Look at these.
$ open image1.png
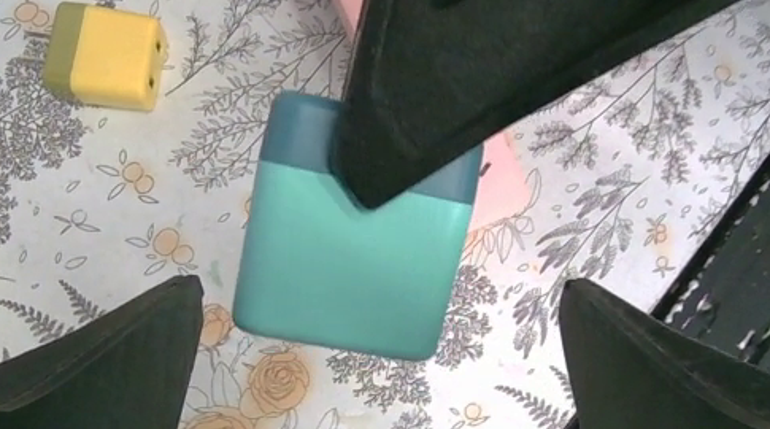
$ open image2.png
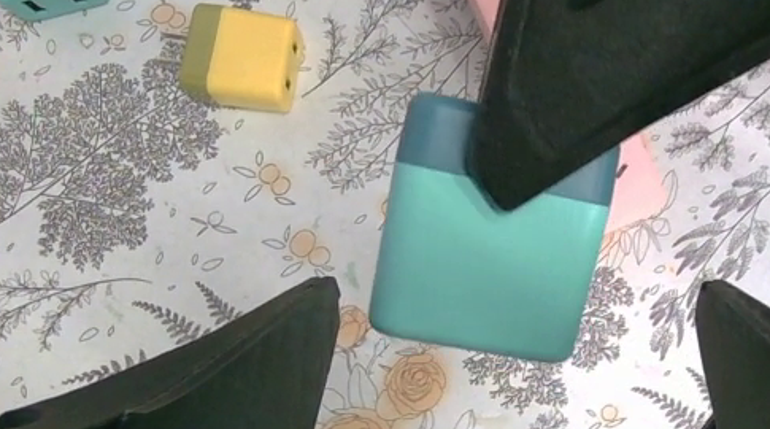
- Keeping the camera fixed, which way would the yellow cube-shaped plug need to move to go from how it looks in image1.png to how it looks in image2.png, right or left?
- right
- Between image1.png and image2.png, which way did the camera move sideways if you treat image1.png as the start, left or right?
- left
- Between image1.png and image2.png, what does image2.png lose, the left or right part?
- right
